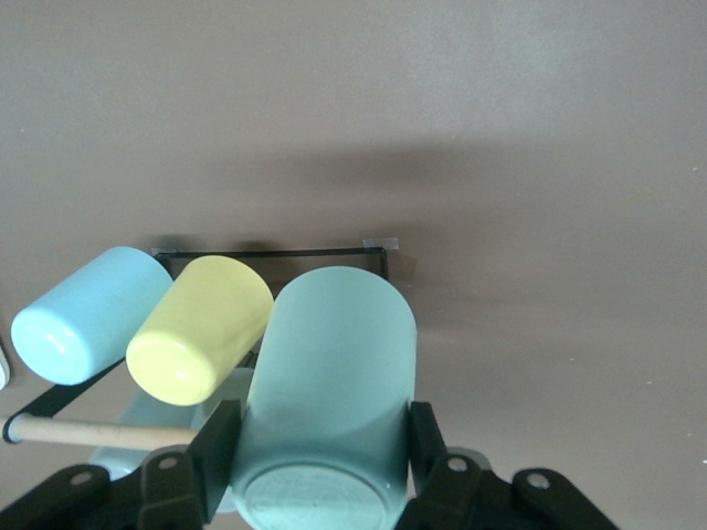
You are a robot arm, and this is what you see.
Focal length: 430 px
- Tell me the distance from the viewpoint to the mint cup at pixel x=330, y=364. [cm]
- 14.3 centimetres, roughly.
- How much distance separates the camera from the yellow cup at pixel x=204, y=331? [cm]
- Somewhere near 25.2 centimetres.
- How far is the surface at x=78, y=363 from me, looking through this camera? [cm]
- Around 25.9 centimetres.
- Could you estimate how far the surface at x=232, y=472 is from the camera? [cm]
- About 13.1 centimetres from the camera.
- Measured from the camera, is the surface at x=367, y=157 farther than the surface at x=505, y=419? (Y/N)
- N.
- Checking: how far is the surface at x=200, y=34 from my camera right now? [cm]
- That's 33.3 centimetres.
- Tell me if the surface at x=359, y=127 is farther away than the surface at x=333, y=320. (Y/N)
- Y.
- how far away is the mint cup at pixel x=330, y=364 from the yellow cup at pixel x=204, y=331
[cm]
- About 13.6 centimetres apart.
